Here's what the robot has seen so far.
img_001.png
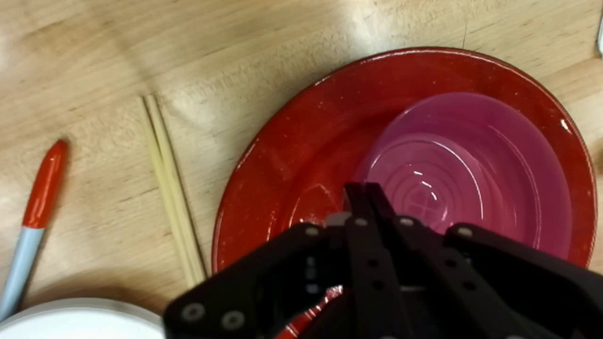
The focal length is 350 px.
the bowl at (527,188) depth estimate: 7.9 inches
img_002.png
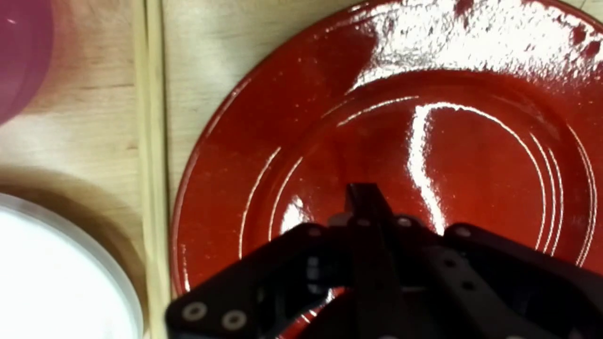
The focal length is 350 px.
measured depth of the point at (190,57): 6.4 inches
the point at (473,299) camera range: 3.2 inches
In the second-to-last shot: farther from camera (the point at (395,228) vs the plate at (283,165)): The plate at (283,165)
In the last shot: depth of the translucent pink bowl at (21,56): 6.1 inches
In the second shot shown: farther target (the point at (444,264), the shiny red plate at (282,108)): The shiny red plate at (282,108)
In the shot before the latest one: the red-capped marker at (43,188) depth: 7.8 inches
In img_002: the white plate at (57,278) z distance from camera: 7.5 inches
